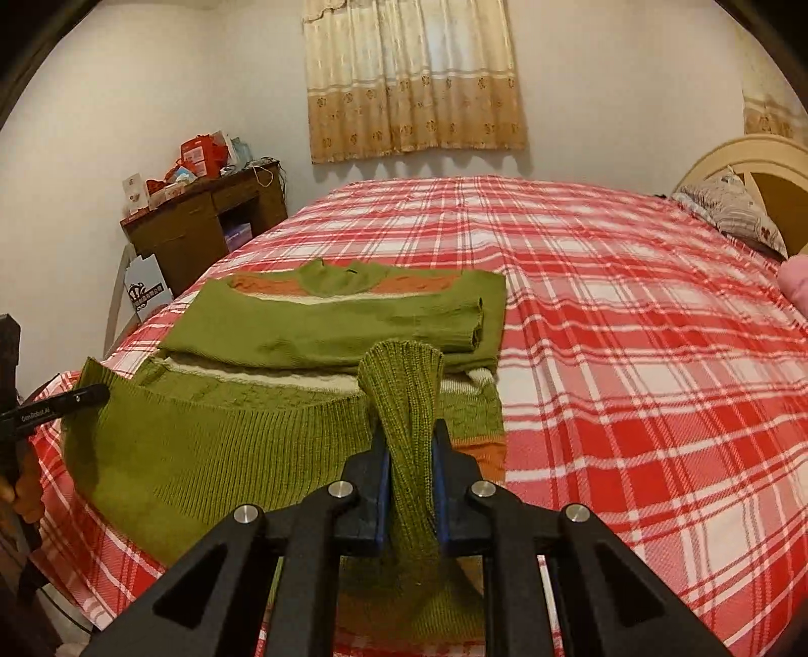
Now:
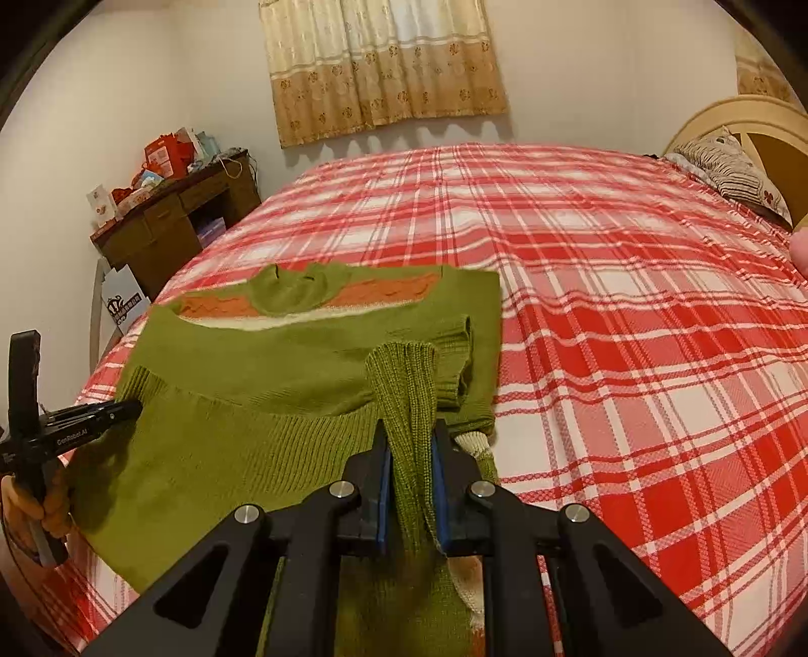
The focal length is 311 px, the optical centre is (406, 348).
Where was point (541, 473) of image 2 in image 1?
[531, 404]
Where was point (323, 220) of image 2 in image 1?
[359, 230]
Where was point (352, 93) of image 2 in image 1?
[384, 117]
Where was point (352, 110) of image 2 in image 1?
[382, 134]
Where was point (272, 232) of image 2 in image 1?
[312, 235]
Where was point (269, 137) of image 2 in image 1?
[301, 151]
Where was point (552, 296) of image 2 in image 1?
[546, 297]
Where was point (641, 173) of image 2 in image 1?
[644, 210]
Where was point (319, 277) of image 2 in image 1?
[360, 271]
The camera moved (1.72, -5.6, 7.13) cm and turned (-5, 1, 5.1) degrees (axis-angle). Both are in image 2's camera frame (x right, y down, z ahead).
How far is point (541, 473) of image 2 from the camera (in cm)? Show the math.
In image 1: (531, 404)
Lens distortion: too large to triangulate
Estimated depth ≈ 15.3 cm
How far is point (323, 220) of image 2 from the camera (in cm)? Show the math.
In image 1: (359, 230)
Lens distortion: too large to triangulate
Estimated depth ≈ 50.9 cm
